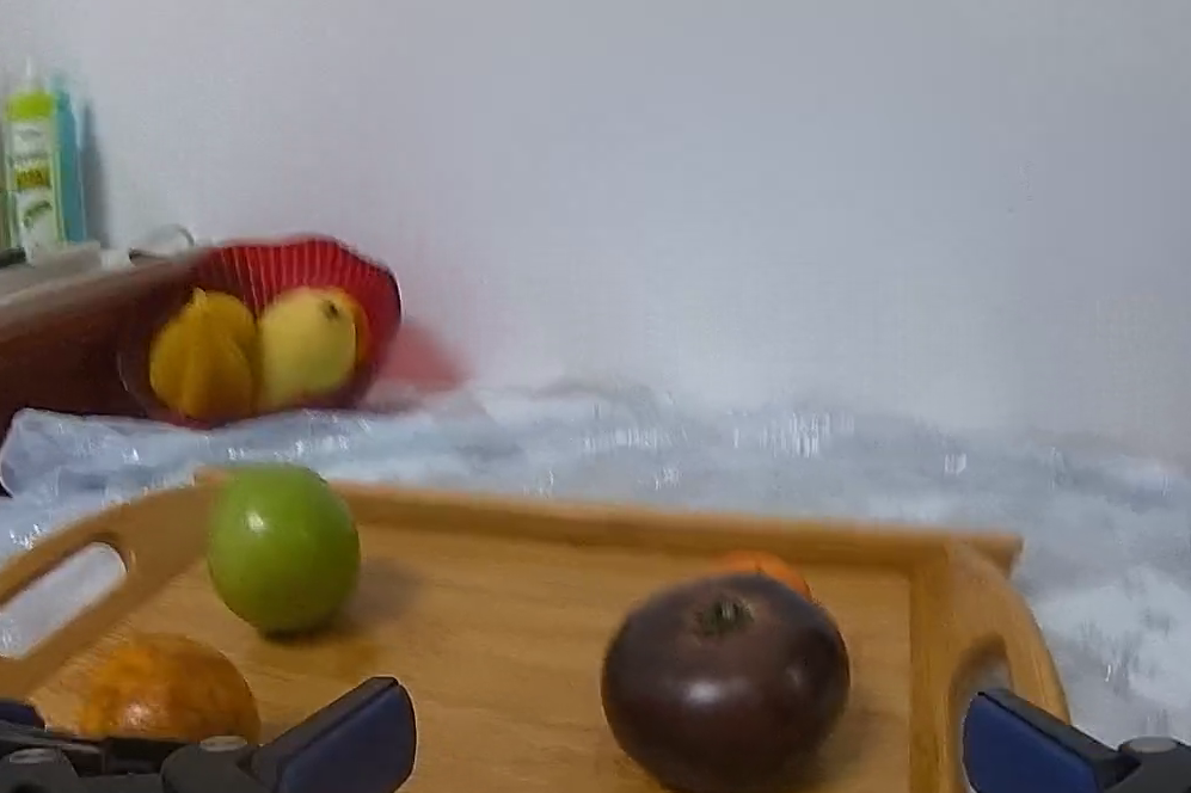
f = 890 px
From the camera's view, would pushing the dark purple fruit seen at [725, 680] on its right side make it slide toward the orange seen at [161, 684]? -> yes
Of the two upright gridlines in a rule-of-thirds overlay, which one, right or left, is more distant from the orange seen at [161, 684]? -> right
